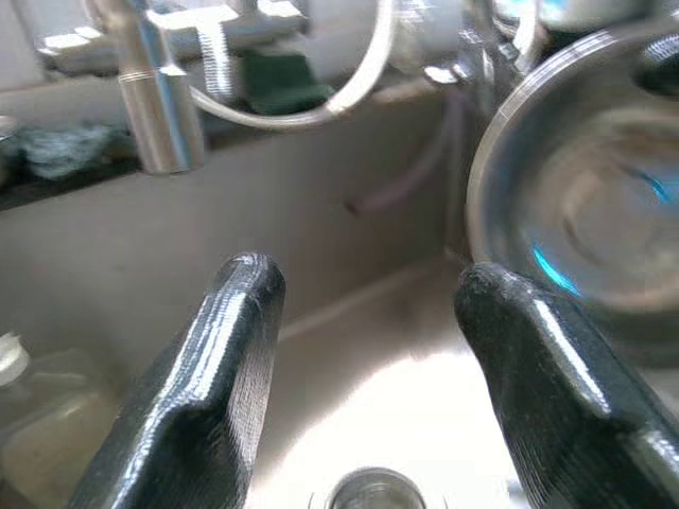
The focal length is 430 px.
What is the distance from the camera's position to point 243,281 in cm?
8.0

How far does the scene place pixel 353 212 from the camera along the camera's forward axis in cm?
44.5

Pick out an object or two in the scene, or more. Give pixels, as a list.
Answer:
- bowl (577,213)

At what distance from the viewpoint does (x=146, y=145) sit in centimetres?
14.9

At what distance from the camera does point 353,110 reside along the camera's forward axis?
388 millimetres

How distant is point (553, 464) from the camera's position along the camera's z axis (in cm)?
6.4

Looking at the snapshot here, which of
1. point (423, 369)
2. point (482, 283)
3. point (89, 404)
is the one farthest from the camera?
point (423, 369)

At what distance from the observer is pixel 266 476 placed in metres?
0.356

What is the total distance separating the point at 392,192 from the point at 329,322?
0.160 meters

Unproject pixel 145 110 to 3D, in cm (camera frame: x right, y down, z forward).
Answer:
(-6.7, -4.9, 14.5)

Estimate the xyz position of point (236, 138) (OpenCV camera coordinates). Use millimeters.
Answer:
(-85, -92, 340)

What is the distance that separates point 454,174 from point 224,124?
267 mm

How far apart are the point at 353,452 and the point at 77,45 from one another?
14.49 inches

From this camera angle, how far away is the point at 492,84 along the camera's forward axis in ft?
0.953

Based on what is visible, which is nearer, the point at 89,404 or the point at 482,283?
the point at 482,283

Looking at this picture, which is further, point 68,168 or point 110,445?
point 68,168

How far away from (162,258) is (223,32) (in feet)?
0.609

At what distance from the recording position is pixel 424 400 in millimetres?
398
